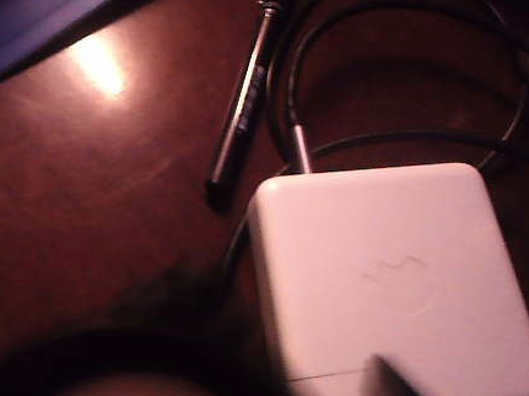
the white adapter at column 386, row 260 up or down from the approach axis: down
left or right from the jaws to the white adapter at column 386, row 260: right
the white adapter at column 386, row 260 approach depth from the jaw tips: 7 centimetres
